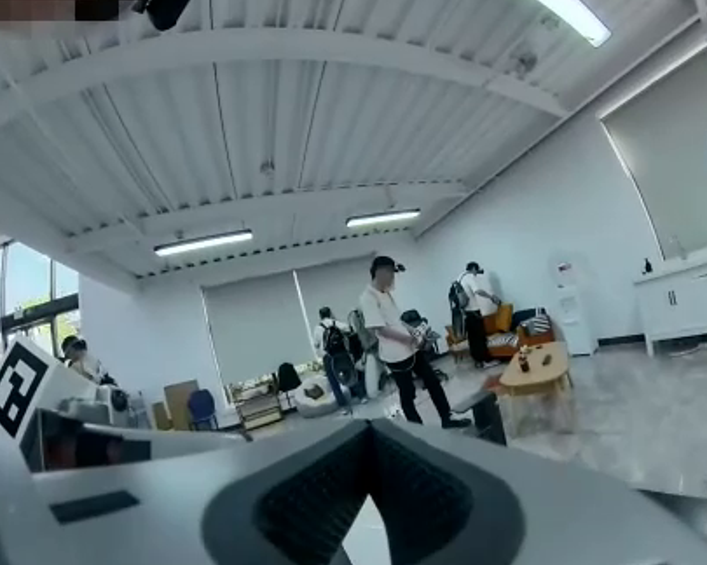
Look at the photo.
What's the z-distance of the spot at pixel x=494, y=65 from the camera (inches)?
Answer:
Somewhere near 69.1 inches.
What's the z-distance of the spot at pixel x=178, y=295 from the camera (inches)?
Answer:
Somewhere near 171.3 inches.
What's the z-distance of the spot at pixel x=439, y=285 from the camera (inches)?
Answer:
Somewhere near 202.5 inches.
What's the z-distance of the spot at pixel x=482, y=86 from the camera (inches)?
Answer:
Somewhere near 69.8 inches.
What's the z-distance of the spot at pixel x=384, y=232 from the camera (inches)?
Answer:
Somewhere near 212.8 inches.
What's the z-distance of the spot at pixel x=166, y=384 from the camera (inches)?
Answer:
Somewhere near 152.1 inches.
